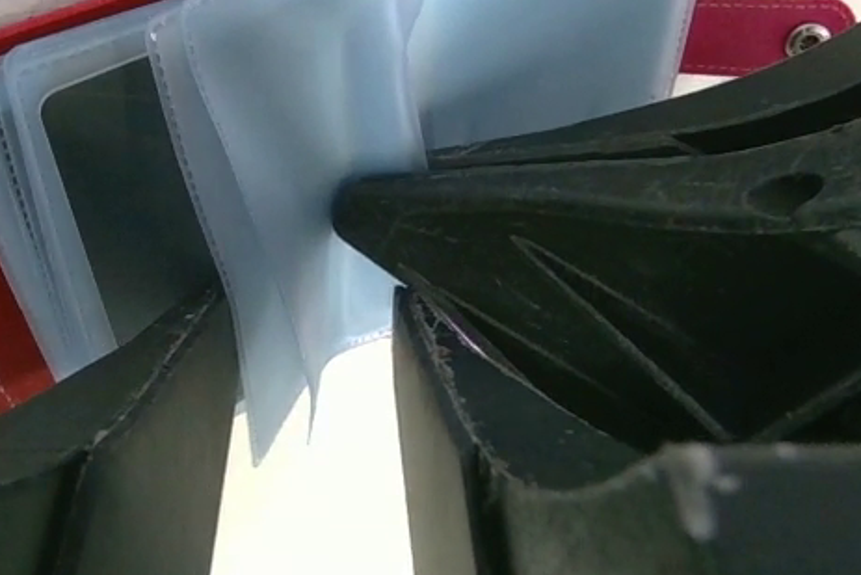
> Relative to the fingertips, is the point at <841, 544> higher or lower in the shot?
lower
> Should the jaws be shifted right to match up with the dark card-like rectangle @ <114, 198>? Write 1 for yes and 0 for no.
0
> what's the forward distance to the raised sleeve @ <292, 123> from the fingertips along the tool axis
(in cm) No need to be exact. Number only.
2
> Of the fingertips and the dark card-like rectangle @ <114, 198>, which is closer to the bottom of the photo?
the fingertips
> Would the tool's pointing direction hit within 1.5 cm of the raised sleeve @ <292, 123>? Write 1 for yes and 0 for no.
0
